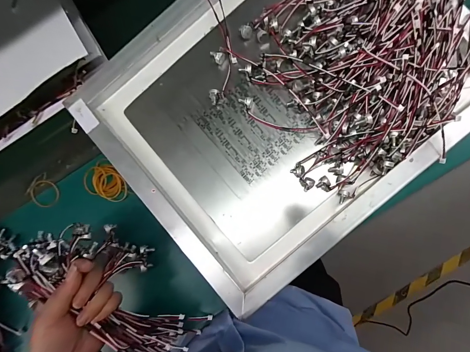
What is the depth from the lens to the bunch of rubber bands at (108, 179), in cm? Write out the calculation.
Edges: (91, 166), (121, 201)
Actual size across the view: about 6.9 cm
Size in the image = sqrt((121 - 91)^2 + (201 - 166)^2) = 46 px
Focal length: about 260 px
Distance from the camera = focal length * actual size / size in the image = 260 * 6.9 / 46 = 39.0 cm
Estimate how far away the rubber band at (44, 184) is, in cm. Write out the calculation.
Edges: (33, 179), (55, 203)
Actual size across the view: about 5.3 cm
Size in the image = sqrt((55 - 33)^2 + (203 - 179)^2) = 33 px
Distance from the camera = focal length * actual size / size in the image = 260 * 5.3 / 33 = 41.8 cm
